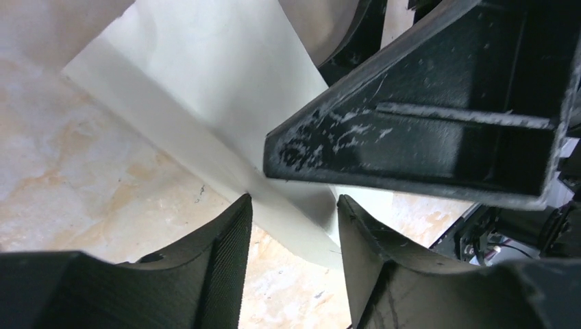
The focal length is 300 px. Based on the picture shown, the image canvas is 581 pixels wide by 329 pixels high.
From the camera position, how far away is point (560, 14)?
7.9 centimetres

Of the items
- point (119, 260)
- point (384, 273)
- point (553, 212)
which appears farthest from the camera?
point (553, 212)

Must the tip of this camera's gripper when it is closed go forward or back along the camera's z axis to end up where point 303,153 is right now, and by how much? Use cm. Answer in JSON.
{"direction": "back", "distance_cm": 6.5}

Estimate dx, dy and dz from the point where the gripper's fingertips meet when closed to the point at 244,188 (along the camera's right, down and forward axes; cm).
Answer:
(-2.7, -0.6, 1.1)

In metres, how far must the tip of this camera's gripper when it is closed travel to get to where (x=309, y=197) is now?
0.010

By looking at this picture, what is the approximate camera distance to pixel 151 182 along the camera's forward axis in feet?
0.506

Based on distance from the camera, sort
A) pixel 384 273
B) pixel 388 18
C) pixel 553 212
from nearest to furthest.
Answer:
pixel 384 273 → pixel 388 18 → pixel 553 212

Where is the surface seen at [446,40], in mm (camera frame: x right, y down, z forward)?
(44, -36, 85)

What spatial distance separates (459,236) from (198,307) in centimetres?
40.0

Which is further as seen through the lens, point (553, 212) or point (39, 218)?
point (553, 212)

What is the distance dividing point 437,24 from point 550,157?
0.048 meters

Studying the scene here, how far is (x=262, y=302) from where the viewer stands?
0.748 ft

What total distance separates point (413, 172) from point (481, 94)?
32mm

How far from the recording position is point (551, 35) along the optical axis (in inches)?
3.20

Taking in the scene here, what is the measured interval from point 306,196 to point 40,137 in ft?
0.396

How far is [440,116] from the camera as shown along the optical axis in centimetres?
8.5

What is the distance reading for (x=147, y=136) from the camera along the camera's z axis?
5.75 inches

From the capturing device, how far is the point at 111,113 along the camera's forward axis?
0.135 metres

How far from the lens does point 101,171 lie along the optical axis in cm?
14.0

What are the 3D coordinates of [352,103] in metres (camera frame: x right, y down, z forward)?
(0.016, -0.017, 0.084)

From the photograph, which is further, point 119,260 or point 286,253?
point 286,253

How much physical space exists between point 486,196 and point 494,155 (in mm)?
18

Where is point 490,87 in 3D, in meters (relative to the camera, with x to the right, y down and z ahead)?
(0.060, -0.024, 0.090)

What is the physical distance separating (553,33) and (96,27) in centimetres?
16.1

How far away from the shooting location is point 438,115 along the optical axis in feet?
0.278

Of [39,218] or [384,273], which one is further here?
[39,218]

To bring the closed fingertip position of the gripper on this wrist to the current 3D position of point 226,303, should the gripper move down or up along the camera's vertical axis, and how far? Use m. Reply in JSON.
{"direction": "down", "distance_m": 0.024}
